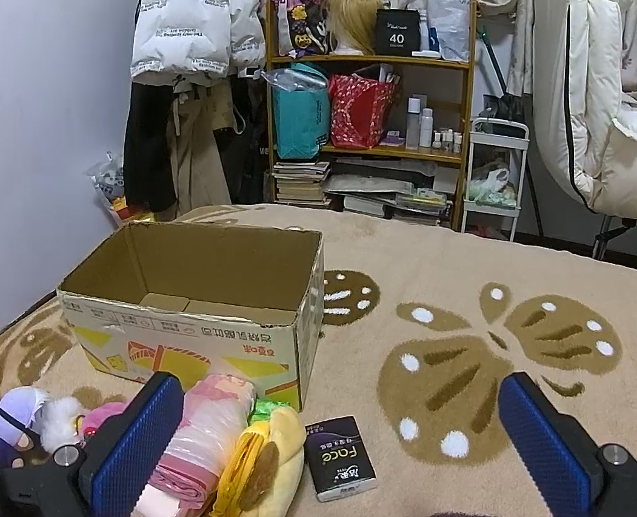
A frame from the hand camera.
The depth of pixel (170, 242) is 16.5 in.
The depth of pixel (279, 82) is 44.7 in.
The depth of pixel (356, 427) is 11.1 in.
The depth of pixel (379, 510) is 9.1 in.
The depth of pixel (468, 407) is 12.3 in.
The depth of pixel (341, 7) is 41.6 in.
